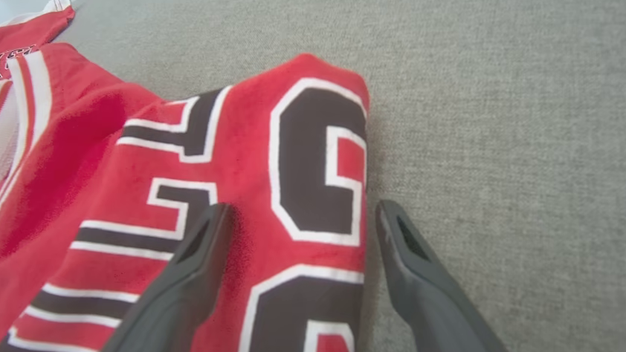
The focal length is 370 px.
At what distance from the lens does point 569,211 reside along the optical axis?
0.295ft

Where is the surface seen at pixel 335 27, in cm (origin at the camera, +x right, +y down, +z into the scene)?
(1.0, -6.7, 16.4)

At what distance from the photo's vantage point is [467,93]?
11.8cm

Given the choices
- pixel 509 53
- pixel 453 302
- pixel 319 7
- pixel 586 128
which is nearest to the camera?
pixel 453 302

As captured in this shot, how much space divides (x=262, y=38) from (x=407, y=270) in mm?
146

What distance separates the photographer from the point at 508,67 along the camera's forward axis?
0.383 ft

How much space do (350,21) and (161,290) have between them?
13.6 centimetres

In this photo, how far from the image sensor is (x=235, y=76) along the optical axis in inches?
6.89

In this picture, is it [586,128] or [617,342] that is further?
[586,128]

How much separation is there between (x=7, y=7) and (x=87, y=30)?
81.8 centimetres

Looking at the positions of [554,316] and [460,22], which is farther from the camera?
[460,22]

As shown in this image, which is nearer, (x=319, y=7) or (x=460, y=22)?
(x=460, y=22)

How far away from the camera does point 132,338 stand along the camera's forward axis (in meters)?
0.06

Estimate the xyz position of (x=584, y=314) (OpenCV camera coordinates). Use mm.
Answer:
(60, 31, 79)

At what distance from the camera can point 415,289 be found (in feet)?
0.24

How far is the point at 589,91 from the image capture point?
102mm

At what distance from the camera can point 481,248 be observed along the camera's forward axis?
0.09 meters

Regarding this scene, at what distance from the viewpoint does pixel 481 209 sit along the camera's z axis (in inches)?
3.89

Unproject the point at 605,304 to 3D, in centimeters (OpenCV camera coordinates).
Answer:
(6.4, 2.8, 7.8)

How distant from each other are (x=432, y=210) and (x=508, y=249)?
0.02 m

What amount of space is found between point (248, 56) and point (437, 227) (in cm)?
12.6

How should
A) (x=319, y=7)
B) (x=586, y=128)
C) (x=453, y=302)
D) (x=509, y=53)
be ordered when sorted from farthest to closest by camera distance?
1. (x=319, y=7)
2. (x=509, y=53)
3. (x=586, y=128)
4. (x=453, y=302)

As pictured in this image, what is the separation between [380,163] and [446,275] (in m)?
0.05
